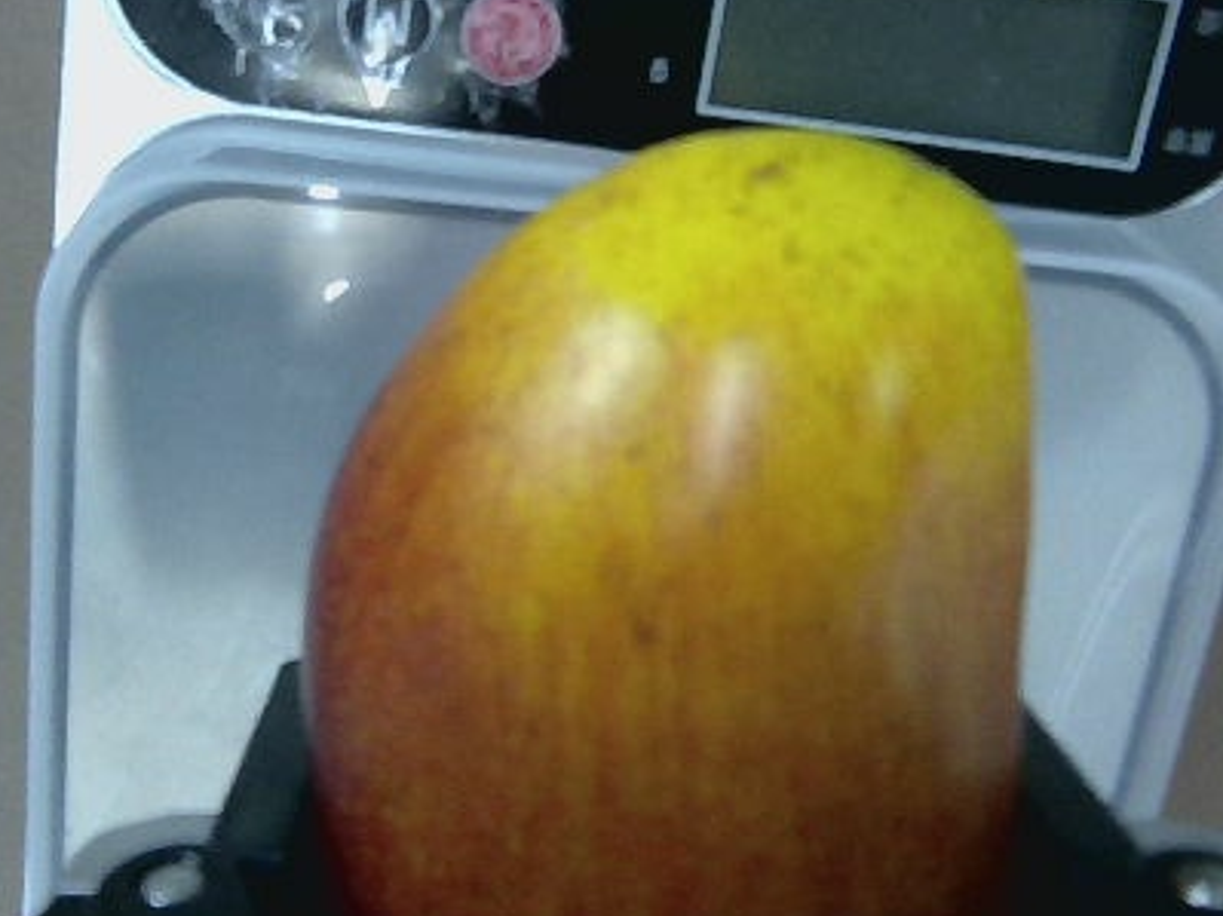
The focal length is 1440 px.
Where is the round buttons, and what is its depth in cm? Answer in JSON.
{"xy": [381, 22], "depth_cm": 17.2}
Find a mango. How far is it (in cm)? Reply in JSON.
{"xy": [694, 549], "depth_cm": 11.1}
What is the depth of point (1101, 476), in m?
0.176
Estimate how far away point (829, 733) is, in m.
0.112
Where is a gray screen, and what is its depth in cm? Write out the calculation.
Position in the image: (933, 41)
Opposite edges: (716, 22), (1156, 83)
Apparent span = sqrt((1156 - 716)**2 + (83 - 22)**2) = 444 px
Actual span ~ 5.6 cm
Depth = focal length * actual span / apparent span = 1440 * 5.6 / 444 = 18.2 cm
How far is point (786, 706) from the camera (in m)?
0.111
